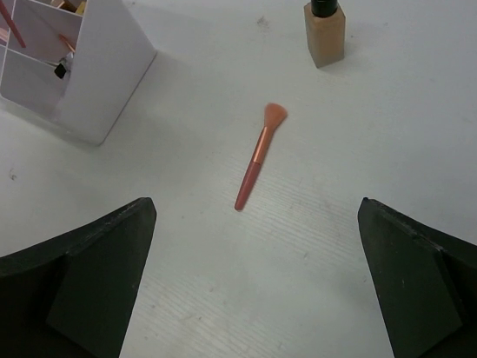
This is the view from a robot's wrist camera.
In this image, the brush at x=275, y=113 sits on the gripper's right.
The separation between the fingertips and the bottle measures 8.9 inches.
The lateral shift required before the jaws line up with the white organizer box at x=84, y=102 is 6.9 inches to the left.
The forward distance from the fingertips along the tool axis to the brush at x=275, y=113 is 7.5 inches.
